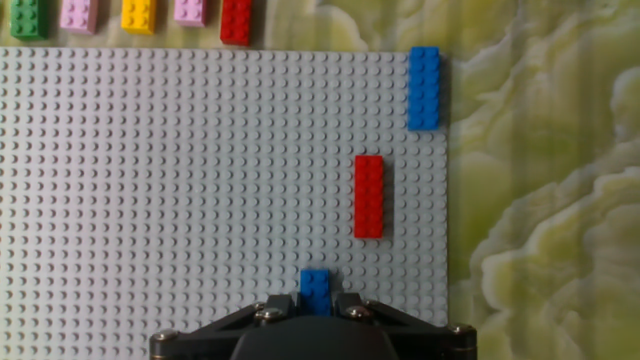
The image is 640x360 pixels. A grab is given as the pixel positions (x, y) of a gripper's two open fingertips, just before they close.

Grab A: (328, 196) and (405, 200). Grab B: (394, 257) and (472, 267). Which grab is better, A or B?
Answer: A

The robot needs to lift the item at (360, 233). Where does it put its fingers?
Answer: [[335, 196], [398, 198]]

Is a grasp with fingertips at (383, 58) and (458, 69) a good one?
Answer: Yes

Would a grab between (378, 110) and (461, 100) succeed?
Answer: Yes

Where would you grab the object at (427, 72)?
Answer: [[387, 91], [451, 92]]

